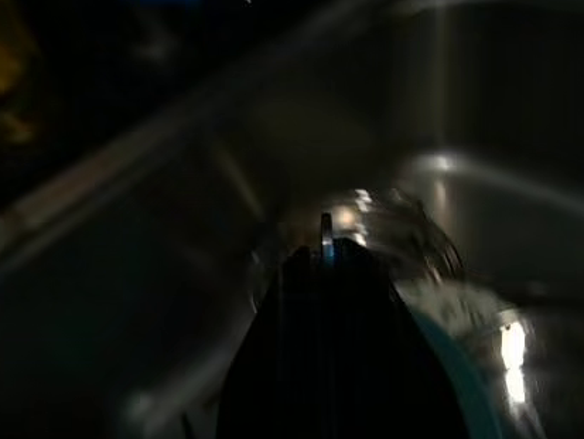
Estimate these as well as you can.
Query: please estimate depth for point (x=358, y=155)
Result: about 55.0 centimeters
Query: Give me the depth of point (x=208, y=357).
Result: about 48.3 centimeters
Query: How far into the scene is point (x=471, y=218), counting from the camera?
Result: about 56.9 centimeters
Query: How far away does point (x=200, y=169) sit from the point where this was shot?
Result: about 42.8 centimeters
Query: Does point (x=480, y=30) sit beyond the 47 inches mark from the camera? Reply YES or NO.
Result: NO
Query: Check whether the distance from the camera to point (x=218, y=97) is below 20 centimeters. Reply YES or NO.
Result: NO
